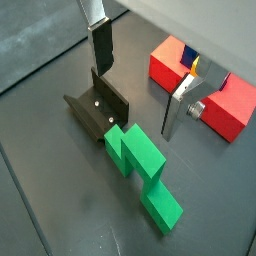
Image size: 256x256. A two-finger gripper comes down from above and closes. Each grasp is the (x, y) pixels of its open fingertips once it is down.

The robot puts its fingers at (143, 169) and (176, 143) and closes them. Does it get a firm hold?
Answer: No

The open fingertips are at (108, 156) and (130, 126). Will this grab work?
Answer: No

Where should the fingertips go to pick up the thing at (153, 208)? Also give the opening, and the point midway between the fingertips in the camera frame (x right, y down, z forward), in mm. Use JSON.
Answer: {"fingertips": [[124, 185], [151, 135]], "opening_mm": 77, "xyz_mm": [21, 36, 243]}

